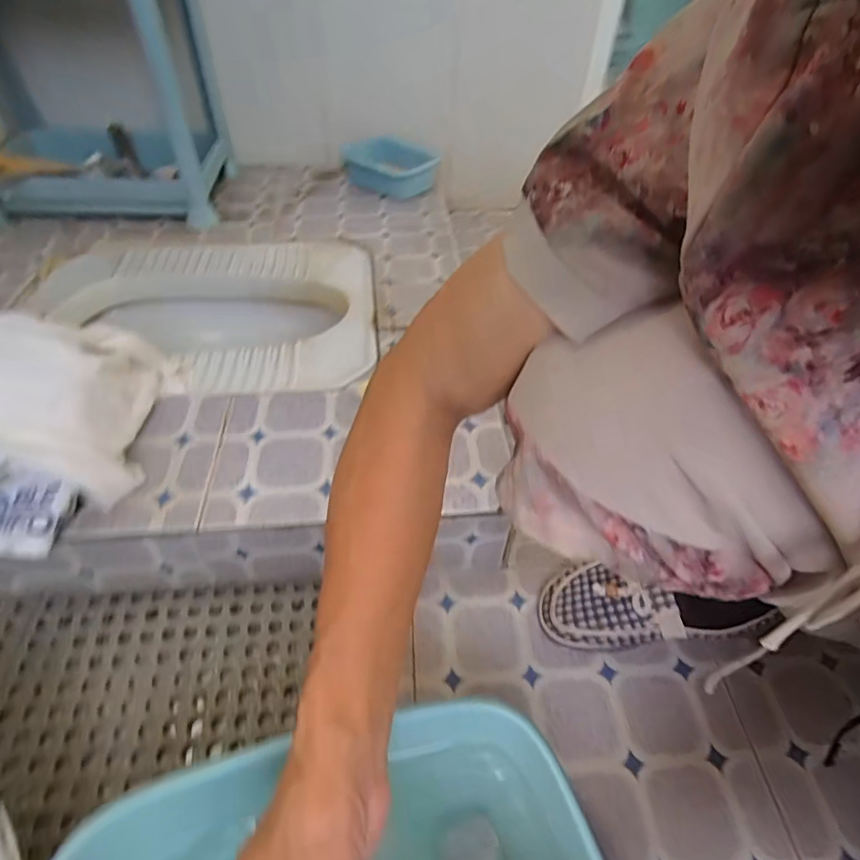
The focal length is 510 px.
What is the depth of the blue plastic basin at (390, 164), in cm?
96.1
